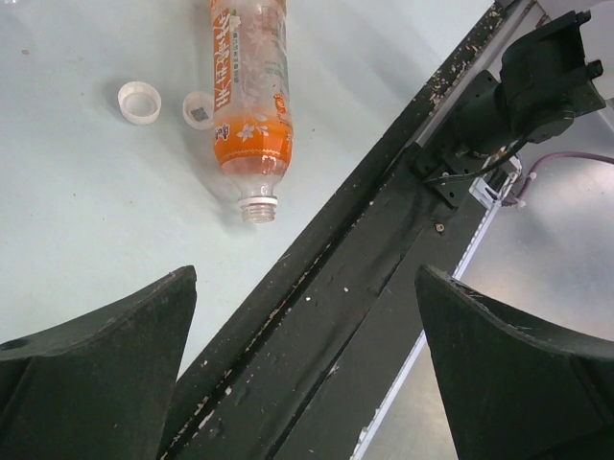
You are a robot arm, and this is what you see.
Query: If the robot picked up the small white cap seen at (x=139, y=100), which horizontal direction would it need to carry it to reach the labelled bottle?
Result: right
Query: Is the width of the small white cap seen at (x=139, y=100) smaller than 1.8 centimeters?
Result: no
